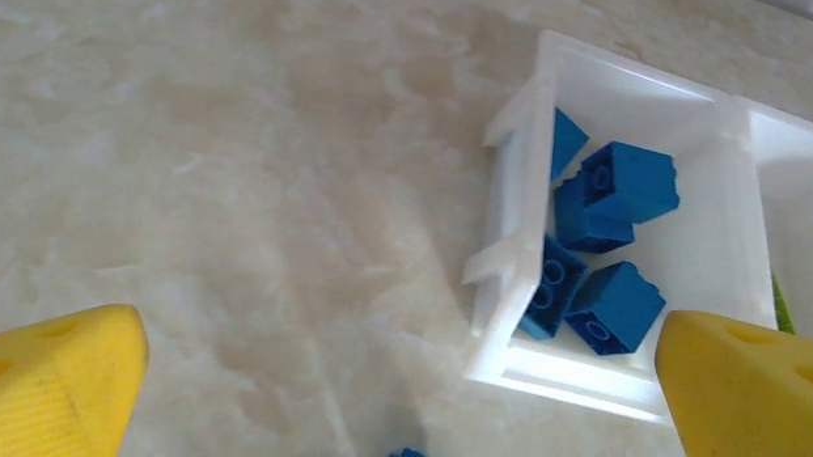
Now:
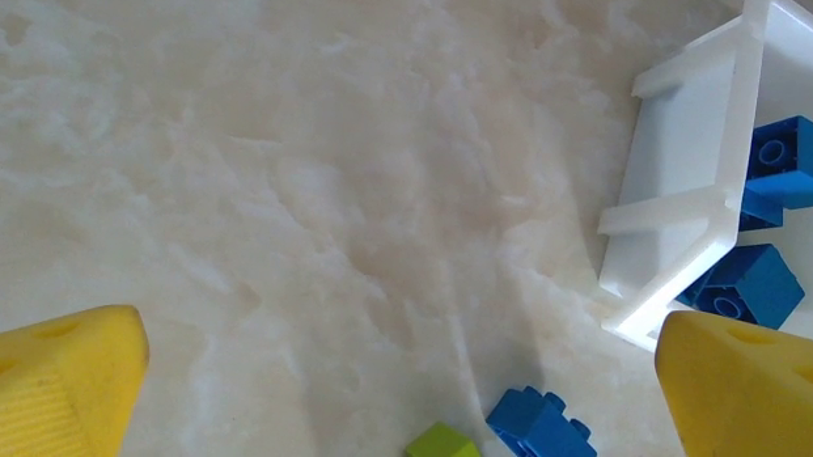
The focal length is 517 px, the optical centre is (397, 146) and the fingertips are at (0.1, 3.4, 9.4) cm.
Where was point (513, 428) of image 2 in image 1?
out of view
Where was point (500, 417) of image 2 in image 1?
out of view
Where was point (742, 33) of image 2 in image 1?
[535, 86]
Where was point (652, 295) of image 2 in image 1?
[489, 340]
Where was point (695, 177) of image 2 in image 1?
[517, 220]
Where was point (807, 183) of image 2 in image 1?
[633, 201]
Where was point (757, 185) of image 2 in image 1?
[598, 208]
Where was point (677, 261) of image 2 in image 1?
[500, 305]
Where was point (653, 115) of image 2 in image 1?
[500, 162]
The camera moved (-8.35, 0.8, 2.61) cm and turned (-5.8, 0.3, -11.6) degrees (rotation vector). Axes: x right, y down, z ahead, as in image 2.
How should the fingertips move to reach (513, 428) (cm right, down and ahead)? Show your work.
Same point in image 1: out of view, so can't triangulate
Depth ~ 21.2 cm
Right of the camera = (x - centre x) * depth / focal length = (513 - 397) * 21.2 / 517 = 4.8 cm
Down from the camera = (y - centre y) * depth / focal length = (428 - 146) * 21.2 / 517 = 11.6 cm
Offset = (right, down, depth) - fingertips = (4.8, 11.6, 21.2) - (0.1, 3.4, 9.4) = (4.7, 8.2, 11.8) cm
Between the fingers? no
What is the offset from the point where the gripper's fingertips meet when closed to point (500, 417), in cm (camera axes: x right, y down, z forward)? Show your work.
Same point in image 1: out of view, so can't triangulate
Depth ~ 22.4 cm
Right of the camera = (x - centre x) * depth / focal length = (500 - 397) * 22.4 / 517 = 4.5 cm
Down from the camera = (y - centre y) * depth / focal length = (417 - 146) * 22.4 / 517 = 11.7 cm
Offset = (right, down, depth) - fingertips = (4.5, 11.7, 22.4) - (0.1, 3.4, 9.4) = (4.4, 8.3, 13.0) cm
Between the fingers? no
